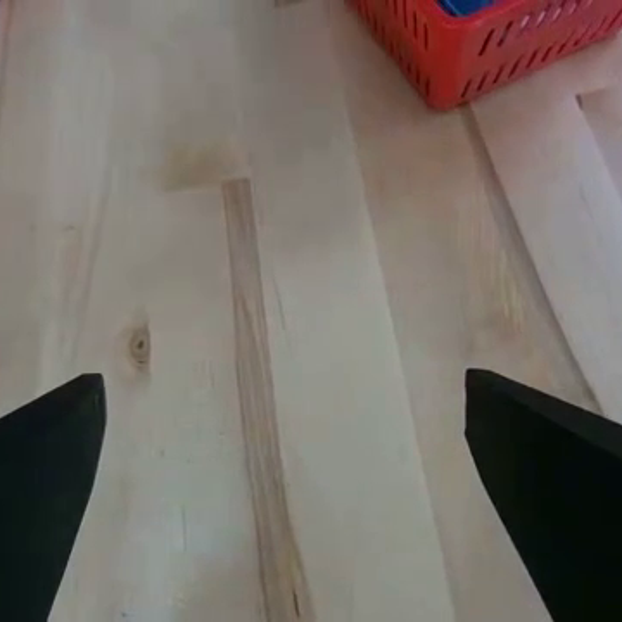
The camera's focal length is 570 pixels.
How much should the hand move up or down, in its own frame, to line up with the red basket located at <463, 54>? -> 0.069 m up.
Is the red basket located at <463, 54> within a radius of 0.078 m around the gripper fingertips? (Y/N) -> N.
